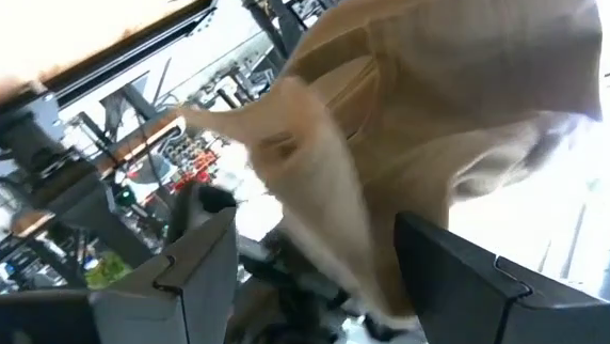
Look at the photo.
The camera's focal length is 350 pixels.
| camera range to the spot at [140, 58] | 0.594 m. |
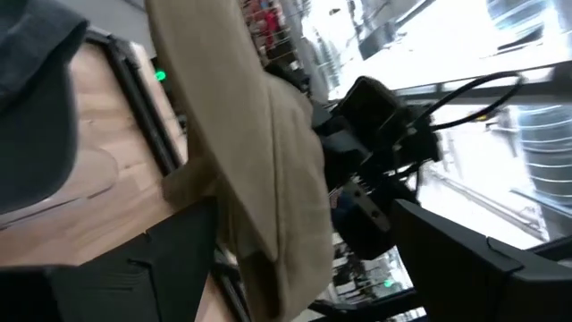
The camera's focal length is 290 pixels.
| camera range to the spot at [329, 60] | 4.153 m. |
